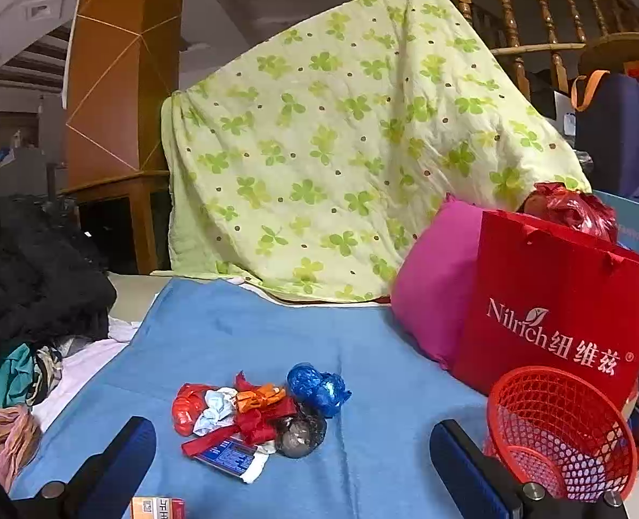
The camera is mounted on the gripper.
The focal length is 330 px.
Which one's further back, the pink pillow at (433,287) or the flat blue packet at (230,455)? The pink pillow.
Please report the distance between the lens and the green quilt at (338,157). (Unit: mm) Approximately 1198 mm.
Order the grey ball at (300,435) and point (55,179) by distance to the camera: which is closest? The grey ball at (300,435).
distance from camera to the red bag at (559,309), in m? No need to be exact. Approximately 0.38 m.
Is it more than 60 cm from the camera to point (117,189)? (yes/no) Yes.
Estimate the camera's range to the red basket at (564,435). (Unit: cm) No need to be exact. Approximately 35 cm.
